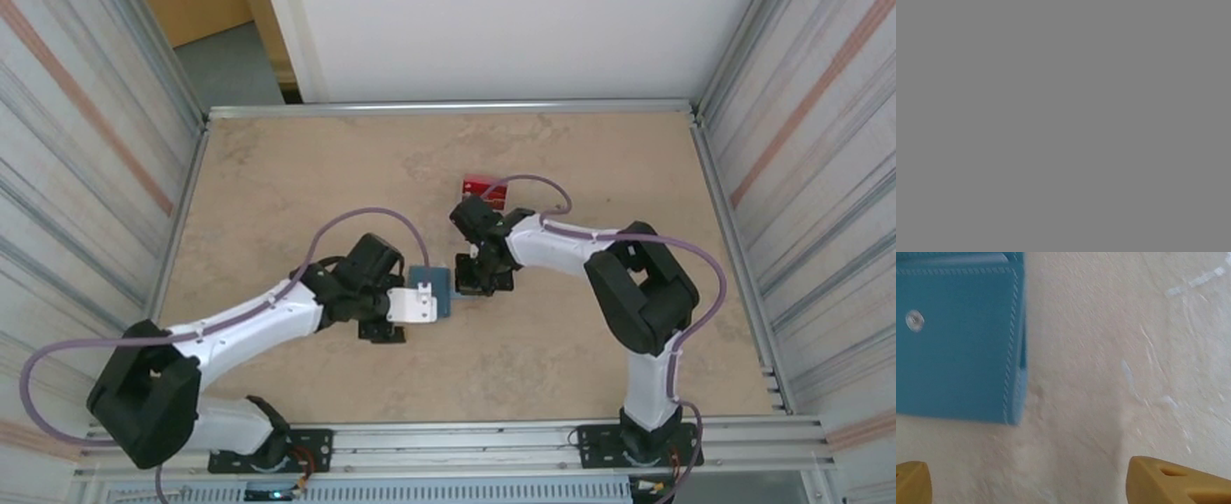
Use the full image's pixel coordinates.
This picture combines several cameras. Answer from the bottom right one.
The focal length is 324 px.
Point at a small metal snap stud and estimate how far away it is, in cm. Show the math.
Pixel: (913, 320)
Edge pixels: (907, 313), (922, 328)
Span in the image = sqrt((922 - 907)^2 + (328 - 313)^2) = 21 px
Physical span ≈ 1.0 cm
Distance = focal length * physical span / span in the image = 324 * 1.0 / 21 = 15.4 cm
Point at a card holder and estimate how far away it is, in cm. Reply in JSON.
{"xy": [923, 340], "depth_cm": 14.6}
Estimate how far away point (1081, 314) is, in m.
0.144
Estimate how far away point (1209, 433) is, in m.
0.133
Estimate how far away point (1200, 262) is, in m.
0.130
